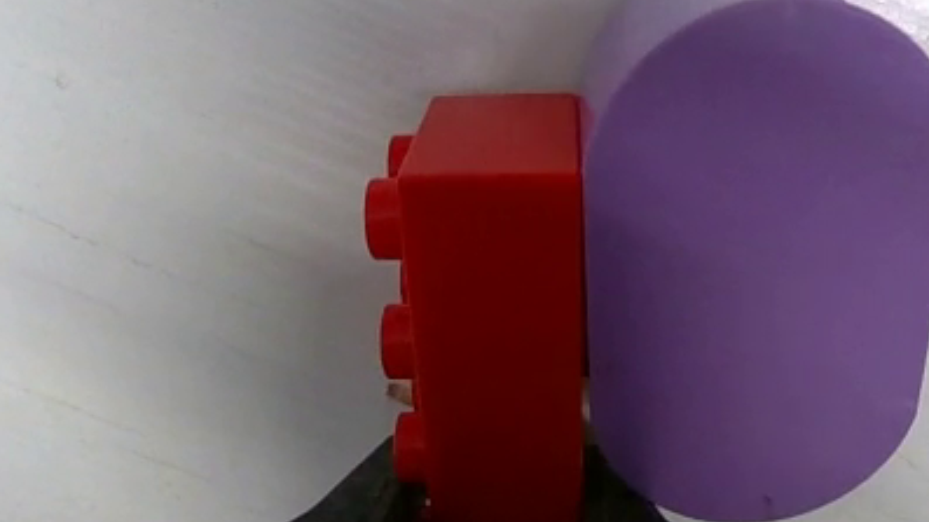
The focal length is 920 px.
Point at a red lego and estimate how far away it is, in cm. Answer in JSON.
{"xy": [476, 211], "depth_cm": 9.6}
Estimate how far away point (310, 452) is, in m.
0.154
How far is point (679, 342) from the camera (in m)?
0.103
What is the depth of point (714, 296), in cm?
9.9
